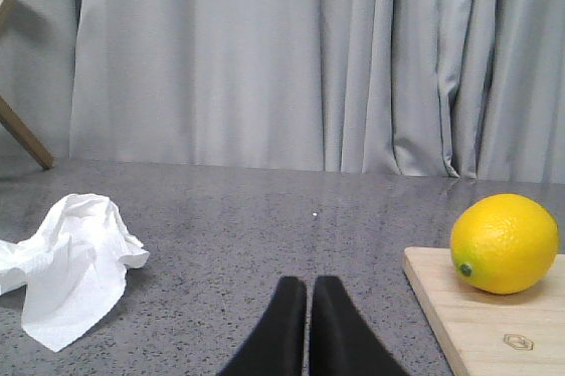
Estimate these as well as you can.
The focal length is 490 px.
<question>How far off are the gripper fingertips from the lemon seen at (505, 238), in centimetres? Number only.</question>
<answer>25.0</answer>
<question>Left of the end effector or right of it, where's the white tissue seen at (73, 261)?</question>
<answer>left</answer>
<question>How far forward is the white tissue seen at (73, 261), measured from the fingertips along where the gripper points, in centimetres? Number only.</question>
<answer>21.5</answer>
